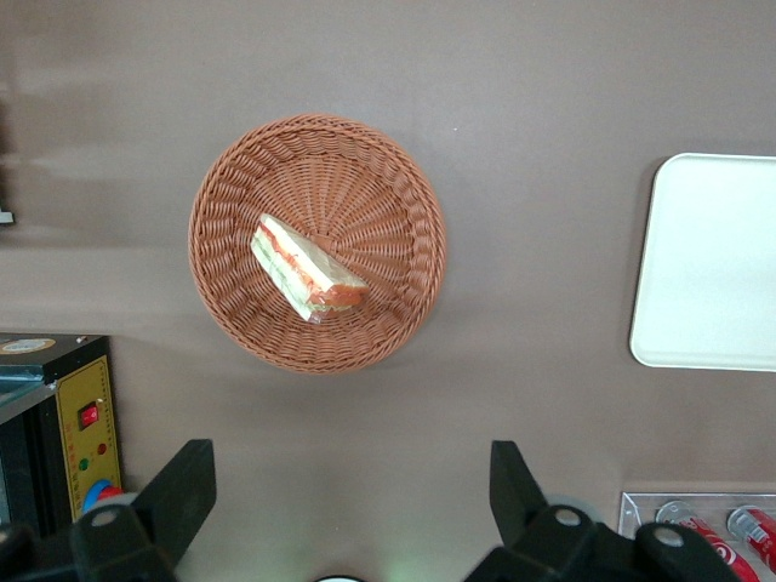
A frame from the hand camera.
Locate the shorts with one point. No shorts in view, so I can't say.
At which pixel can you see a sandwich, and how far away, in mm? (306, 268), 488 millimeters
